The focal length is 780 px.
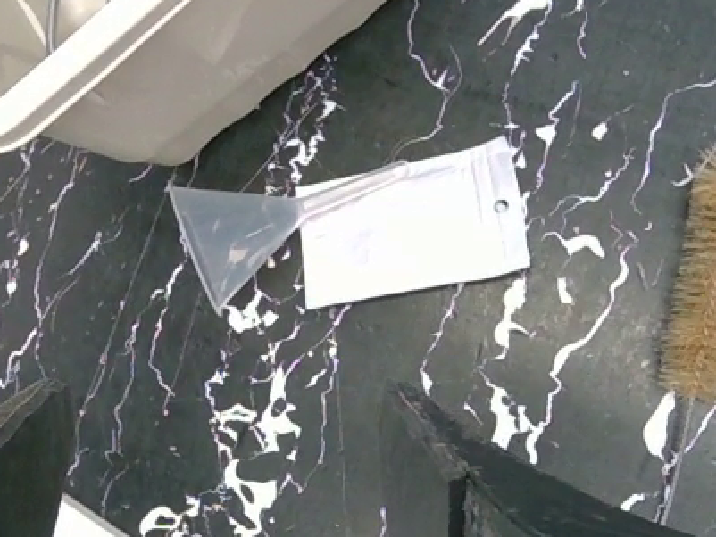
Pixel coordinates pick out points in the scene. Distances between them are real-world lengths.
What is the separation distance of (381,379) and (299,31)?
15.2cm

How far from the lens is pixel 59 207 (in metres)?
0.394

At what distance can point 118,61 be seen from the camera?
0.238 metres

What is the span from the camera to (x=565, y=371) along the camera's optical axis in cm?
32.9

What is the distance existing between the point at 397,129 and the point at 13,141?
17.5cm

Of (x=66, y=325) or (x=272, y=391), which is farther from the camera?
(x=66, y=325)

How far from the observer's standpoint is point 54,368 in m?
0.384

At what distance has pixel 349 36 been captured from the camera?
0.370m

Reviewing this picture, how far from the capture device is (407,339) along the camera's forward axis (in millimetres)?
345

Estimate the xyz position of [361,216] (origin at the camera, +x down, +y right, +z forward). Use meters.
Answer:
(-0.023, 0.000, 0.350)

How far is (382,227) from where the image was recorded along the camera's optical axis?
0.348 metres

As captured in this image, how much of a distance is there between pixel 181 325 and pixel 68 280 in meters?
0.070

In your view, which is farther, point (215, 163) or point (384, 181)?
point (215, 163)

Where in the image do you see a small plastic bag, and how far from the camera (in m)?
(413, 227), 0.345 m

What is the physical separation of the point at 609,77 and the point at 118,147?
205 mm

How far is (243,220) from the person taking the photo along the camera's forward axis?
365mm

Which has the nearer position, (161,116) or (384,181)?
(161,116)

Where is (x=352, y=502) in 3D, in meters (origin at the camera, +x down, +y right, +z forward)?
(0.104, -0.003, 0.342)

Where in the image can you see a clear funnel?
(234,236)
